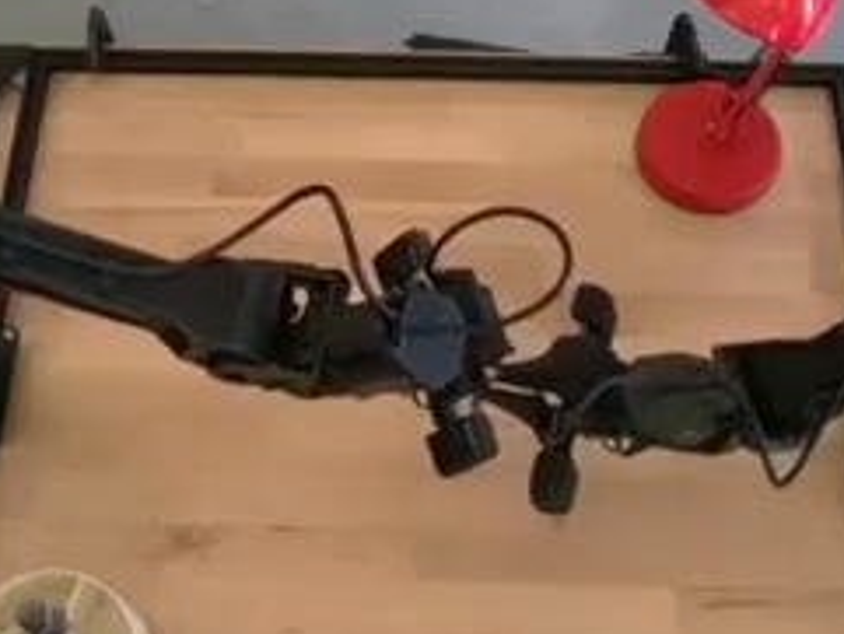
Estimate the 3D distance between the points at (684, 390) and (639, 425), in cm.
9.2
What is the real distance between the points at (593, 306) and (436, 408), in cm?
18.2
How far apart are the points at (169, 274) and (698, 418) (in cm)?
37.6
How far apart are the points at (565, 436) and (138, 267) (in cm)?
38.3
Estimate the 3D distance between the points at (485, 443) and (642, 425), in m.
0.15
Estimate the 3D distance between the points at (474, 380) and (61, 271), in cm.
30.7
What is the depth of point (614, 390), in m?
0.87
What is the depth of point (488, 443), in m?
0.79
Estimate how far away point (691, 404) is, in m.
0.79
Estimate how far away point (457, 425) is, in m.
0.79
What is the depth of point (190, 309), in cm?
70.1
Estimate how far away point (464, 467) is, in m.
0.79
